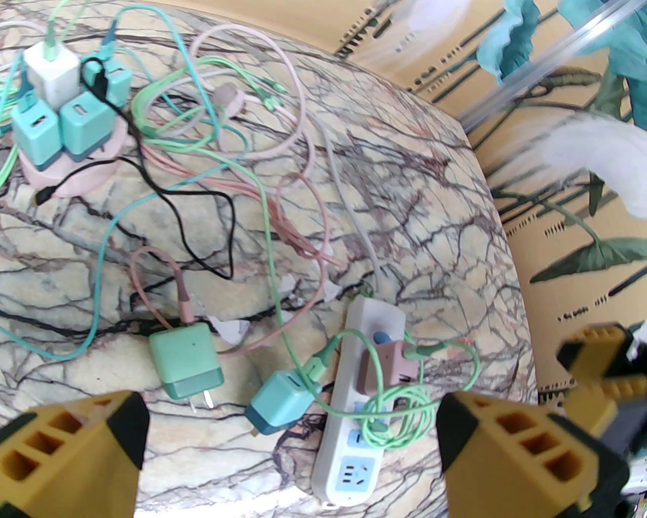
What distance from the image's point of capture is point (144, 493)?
0.559ft

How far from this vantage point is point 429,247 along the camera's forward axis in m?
0.432

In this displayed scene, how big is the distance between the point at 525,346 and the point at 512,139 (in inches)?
18.84

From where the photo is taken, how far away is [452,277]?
0.439m

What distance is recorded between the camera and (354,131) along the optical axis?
44.1 centimetres

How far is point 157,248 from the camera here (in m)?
0.241

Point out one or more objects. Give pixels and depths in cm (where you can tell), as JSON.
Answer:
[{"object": "strip", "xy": [354, 405]}, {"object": "teal plug", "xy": [280, 405], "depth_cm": 20.6}, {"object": "pink round socket", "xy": [66, 172], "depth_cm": 19.9}, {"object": "green plug", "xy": [187, 359], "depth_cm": 20.0}, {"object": "brownish-pink plug", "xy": [386, 367], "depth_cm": 22.8}]

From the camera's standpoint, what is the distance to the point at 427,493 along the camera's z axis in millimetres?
284

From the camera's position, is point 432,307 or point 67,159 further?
point 432,307

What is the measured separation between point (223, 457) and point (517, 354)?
21.04 inches

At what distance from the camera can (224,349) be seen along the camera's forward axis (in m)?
0.248

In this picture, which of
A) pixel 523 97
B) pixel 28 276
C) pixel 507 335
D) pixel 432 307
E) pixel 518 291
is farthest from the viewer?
pixel 523 97

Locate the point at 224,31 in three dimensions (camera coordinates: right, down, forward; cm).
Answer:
(-9.9, -30.9, 39.5)

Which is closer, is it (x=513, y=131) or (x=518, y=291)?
(x=518, y=291)

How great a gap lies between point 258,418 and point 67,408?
165 mm

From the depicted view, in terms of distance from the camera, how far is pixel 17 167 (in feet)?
0.658

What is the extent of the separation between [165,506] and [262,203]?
0.908 ft

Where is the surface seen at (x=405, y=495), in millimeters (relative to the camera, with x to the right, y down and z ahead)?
(120, 266, 271)
